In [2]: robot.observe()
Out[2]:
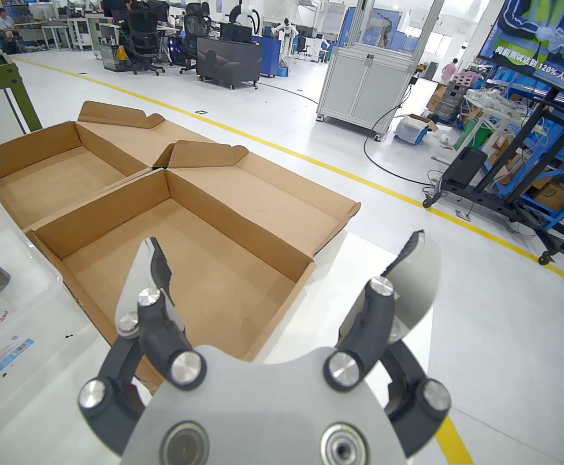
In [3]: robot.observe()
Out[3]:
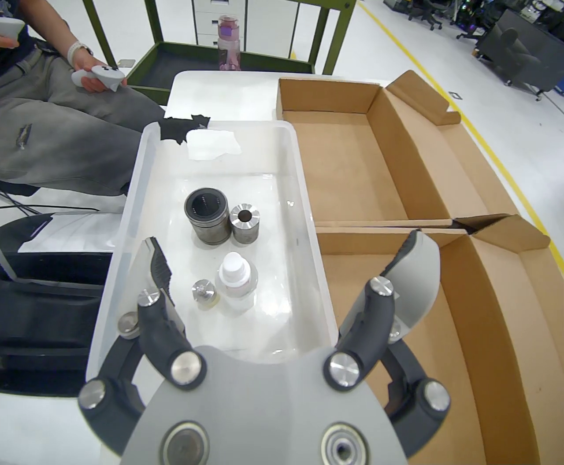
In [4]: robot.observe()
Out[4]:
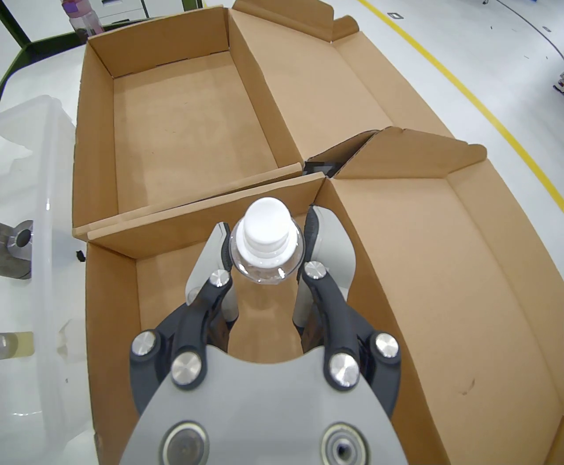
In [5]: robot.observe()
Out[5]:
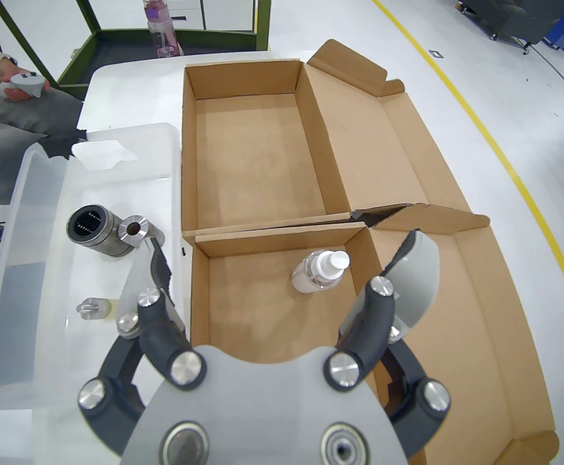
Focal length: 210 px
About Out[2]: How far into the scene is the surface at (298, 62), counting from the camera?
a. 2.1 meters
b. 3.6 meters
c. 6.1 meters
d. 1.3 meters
c
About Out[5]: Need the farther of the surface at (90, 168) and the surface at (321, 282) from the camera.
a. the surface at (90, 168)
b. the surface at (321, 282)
a
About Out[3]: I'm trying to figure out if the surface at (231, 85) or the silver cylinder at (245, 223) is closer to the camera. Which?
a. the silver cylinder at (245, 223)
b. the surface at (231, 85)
a
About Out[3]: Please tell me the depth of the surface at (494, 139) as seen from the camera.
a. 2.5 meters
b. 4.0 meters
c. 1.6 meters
c
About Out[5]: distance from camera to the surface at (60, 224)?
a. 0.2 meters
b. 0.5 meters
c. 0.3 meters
c
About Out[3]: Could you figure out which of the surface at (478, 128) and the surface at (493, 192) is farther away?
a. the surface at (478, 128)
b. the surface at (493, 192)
a
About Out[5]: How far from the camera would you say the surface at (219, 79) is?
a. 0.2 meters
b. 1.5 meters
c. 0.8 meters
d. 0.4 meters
d
